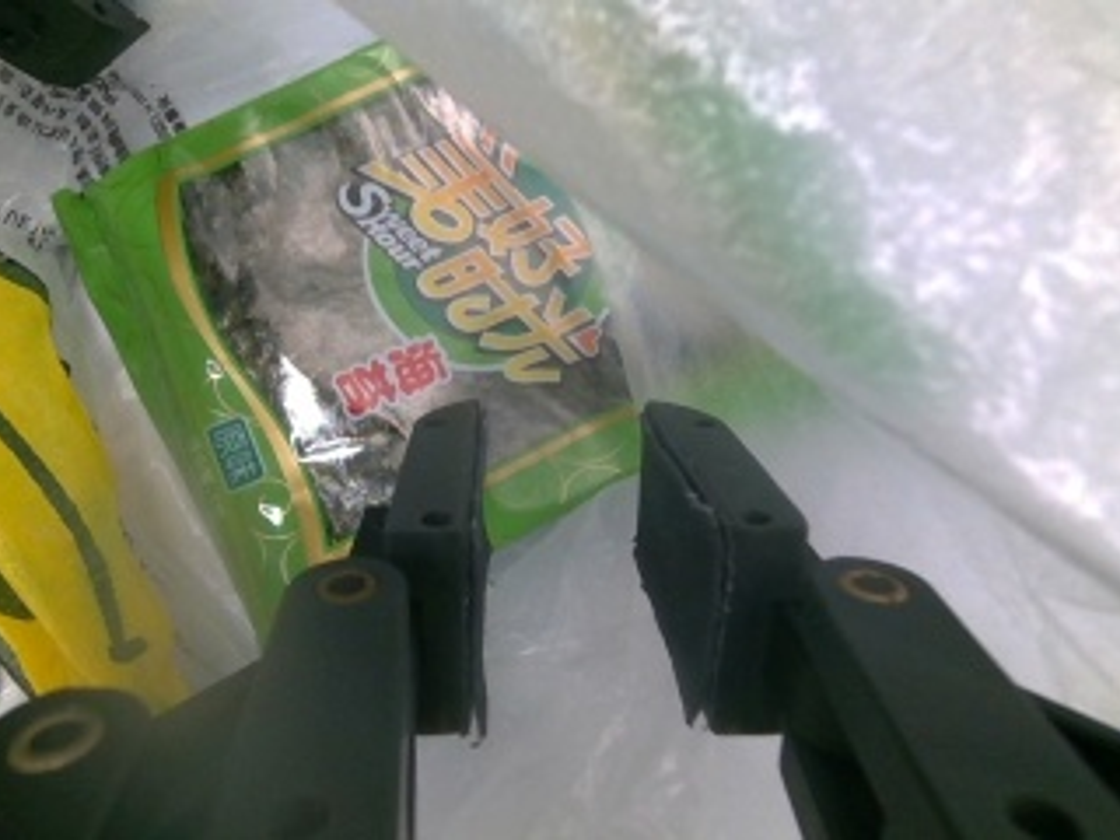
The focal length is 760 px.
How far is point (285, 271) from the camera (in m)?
0.150
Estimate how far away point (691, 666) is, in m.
0.080
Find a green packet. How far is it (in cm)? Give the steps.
Pixel: (334, 253)
Edges: (159, 427), (582, 224)
Apparent span = sqrt((582 - 159)**2 + (427 - 224)**2) = 469 px
Real span ~ 9.2 cm
Depth = focal length * real span / apparent span = 760 * 9.2 / 469 = 14.9 cm
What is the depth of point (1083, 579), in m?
0.146
